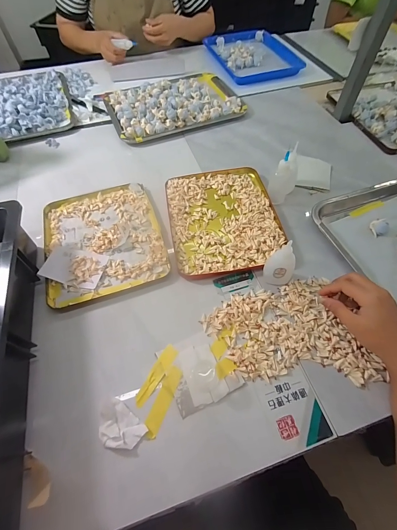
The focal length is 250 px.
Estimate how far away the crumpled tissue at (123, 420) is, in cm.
31.0
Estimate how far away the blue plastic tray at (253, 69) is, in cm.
85.4
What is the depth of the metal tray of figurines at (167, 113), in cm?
69.0
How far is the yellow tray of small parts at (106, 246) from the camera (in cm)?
46.7
